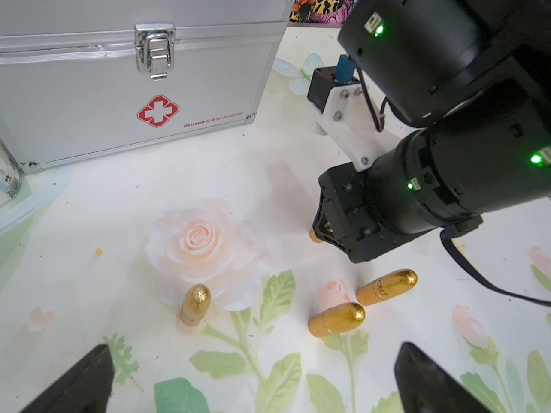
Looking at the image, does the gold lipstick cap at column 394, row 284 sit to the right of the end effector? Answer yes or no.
Yes.

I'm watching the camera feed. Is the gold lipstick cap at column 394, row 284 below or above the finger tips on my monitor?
Above.

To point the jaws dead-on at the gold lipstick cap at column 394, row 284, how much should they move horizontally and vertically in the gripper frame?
Right by 12.0 centimeters, down by 9.2 centimeters.

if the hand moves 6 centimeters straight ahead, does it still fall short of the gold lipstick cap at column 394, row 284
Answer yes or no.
Yes.

